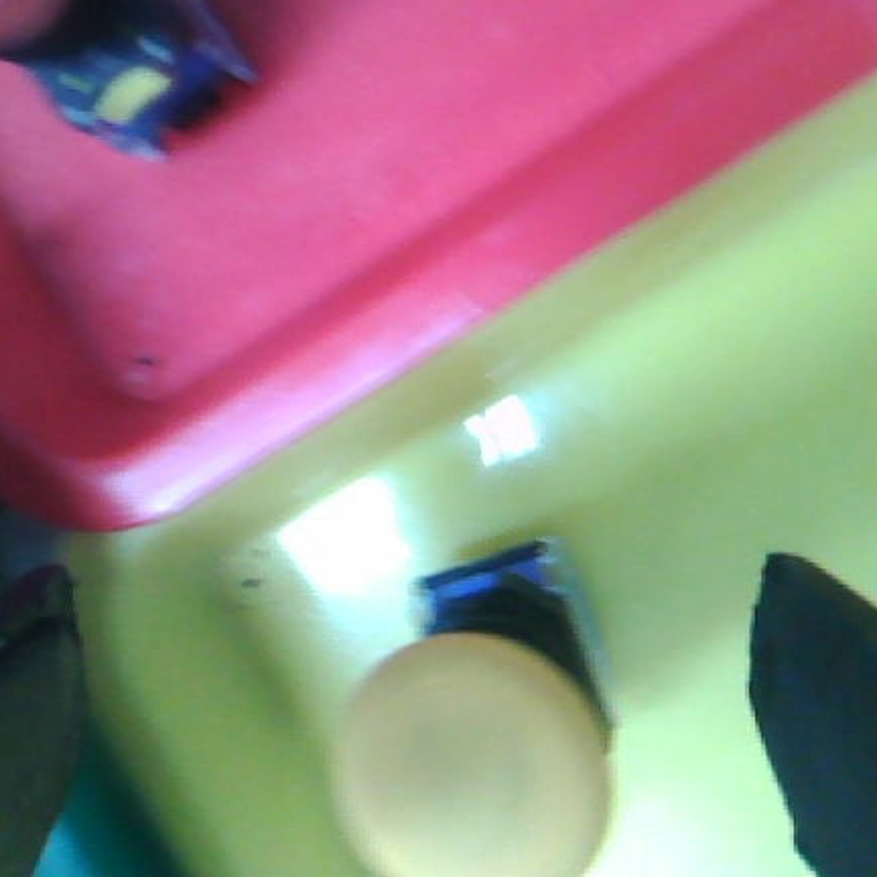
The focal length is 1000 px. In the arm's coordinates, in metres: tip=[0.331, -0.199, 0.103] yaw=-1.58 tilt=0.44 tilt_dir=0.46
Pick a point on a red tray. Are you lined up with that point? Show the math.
Red tray: at (498, 80)
Spot straight below the gripper: (519, 541)
Gap right in the picture ≈ -0.003 m
Gap up in the picture ≈ 0.092 m
Picture right, in the arm's axes = (cos(yaw), sin(yaw)) = (cos(-1.58), sin(-1.58)) = (-0.009, -1.000)
Picture up, in the arm's axes = (-sin(yaw), cos(yaw)) = (1.000, -0.009)
Move = gap right * picture right + gap up * picture up = -0.003 * (-0.009, -1.000) + 0.092 * (1.000, -0.009) = (0.092, 0.002) m
Goal = tip + move = (0.331, -0.199) + (0.092, 0.002) = (0.423, -0.197) m
Distance to move = sqrt(0.092^2 + 0.002^2) = 0.092 m
Lined up (within 0.02 m)? 0.092 >= 0.02, so no
